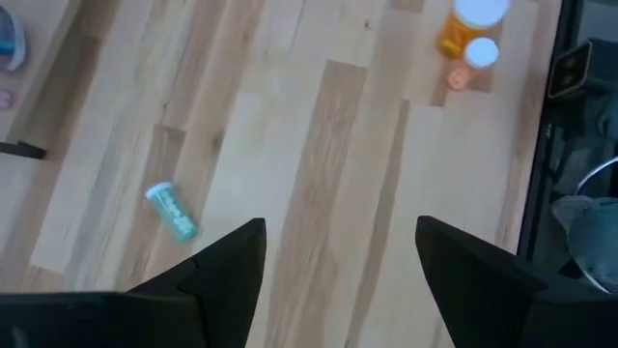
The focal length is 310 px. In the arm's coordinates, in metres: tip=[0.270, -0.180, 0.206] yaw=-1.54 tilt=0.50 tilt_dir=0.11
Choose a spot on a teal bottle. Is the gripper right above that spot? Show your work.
Teal bottle: pixel (173, 210)
Going straight down, the gripper lands at: (331, 226)
Gap right in the image: about -0.165 m
Gap up in the image: about 0.017 m
Image right, in the arm's axes = (cos(yaw), sin(yaw)) = (cos(-1.54), sin(-1.54)) = (0.031, -1.000)
Image up, in the arm's axes = (-sin(yaw), cos(yaw)) = (1.000, 0.031)
Move = gap right * image right + gap up * image up = -0.165 * (0.031, -1.000) + 0.017 * (1.000, 0.031) = (0.012, 0.166) m
Goal = tip + move = (0.270, -0.180) + (0.012, 0.166) = (0.282, -0.014) m
Length of the move = sqrt(0.012^2 + 0.166^2) = 0.166 m
Lined up (within 0.02 m)? 0.166 >= 0.02, so no
